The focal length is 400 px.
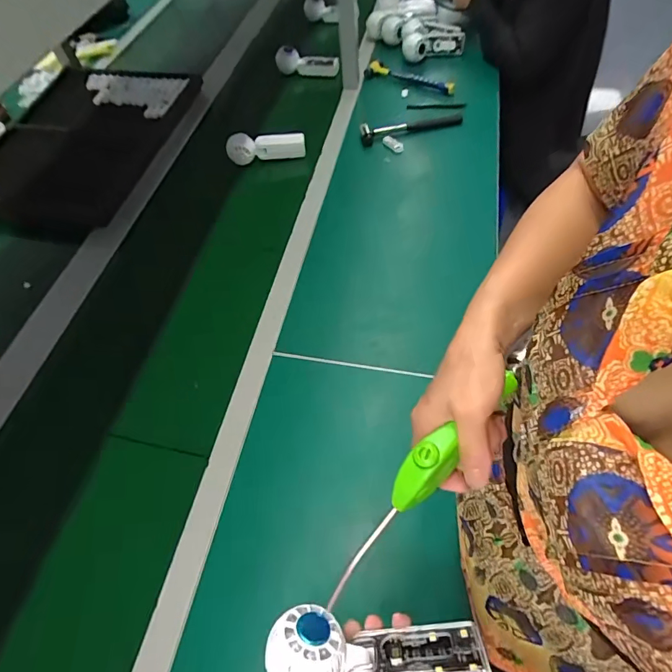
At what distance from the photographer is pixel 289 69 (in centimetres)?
118.1

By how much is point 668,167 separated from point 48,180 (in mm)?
1459

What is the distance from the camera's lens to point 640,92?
0.251m

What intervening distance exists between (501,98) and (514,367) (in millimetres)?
978

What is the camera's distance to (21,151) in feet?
3.613

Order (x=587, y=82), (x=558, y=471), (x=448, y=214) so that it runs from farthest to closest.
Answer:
(x=587, y=82) > (x=448, y=214) > (x=558, y=471)

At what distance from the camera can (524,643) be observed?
0.376 metres

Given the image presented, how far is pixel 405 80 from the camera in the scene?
3.463 ft

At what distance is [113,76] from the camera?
1150mm

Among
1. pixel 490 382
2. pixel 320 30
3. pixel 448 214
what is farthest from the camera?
pixel 320 30

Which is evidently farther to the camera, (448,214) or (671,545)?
(448,214)

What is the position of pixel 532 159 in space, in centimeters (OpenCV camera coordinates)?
(62.4, -56.3, 127.8)

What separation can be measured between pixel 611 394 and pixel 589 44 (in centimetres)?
131.1

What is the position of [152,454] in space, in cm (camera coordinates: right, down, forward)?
(-26.3, 17.0, 57.6)

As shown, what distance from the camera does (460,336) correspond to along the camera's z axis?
1.011ft

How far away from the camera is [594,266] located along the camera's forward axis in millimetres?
207

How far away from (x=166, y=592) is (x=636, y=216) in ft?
1.988

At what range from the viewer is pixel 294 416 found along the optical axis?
596 mm

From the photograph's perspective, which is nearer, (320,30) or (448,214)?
(448,214)

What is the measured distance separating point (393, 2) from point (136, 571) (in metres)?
1.587

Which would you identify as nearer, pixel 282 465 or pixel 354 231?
pixel 282 465

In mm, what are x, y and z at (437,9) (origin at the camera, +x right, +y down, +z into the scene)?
(298, -960, 1183)

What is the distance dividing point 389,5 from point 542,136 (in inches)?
24.40
